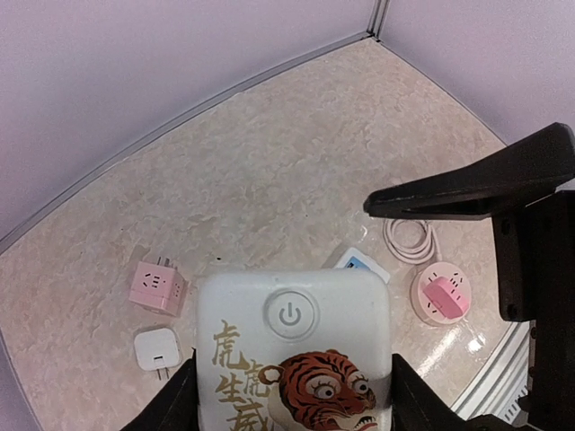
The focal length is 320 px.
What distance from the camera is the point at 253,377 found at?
0.252ft

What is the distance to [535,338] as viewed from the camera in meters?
0.100

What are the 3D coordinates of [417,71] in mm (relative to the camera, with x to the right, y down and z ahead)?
(336, -379, 725)

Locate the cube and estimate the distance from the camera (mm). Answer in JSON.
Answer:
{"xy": [292, 350], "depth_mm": 79}

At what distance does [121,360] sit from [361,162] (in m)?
0.532

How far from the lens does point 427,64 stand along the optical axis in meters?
0.772

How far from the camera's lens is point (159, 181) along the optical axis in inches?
21.12

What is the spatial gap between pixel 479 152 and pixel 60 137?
84.8 cm

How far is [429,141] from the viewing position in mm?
615

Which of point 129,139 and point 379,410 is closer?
point 379,410

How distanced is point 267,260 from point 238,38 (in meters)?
0.443

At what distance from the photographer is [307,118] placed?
24.31 inches

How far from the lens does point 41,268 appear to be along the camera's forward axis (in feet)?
1.471

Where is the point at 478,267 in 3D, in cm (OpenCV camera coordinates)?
(34.0, 9.1, 49.5)

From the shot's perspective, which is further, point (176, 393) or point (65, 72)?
point (65, 72)

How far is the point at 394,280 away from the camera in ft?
1.571

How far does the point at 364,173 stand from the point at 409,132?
0.161 metres

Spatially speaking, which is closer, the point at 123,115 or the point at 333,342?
the point at 333,342
